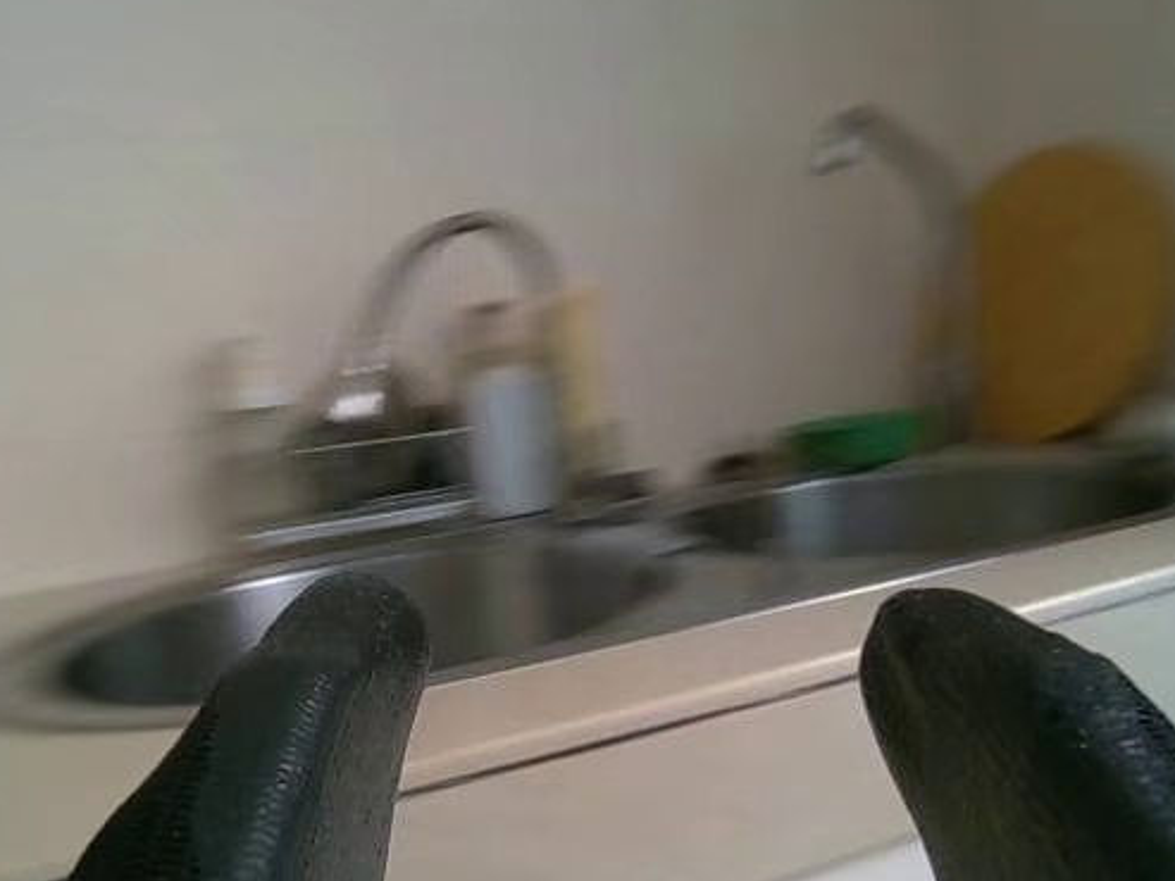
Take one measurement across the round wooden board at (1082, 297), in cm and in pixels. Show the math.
Physical span ≈ 25.6 cm
Edges: (1080, 146), (1084, 427)
Span in pixels = √((1084 − 1080)² + (427 − 146)²) = 281 px
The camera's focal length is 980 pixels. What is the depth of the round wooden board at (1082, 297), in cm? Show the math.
Distance = focal length × physical span ÷ span in pixels = 980 × 25.6 ÷ 281 = 89.3 cm
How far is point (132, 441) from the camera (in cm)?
80.2
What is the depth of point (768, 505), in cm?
87.6
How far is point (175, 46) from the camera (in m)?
0.80
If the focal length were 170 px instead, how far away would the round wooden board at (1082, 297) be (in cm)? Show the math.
Distance = focal length × physical span ÷ span in pixels = 170 × 25.6 ÷ 281 = 15.5 cm
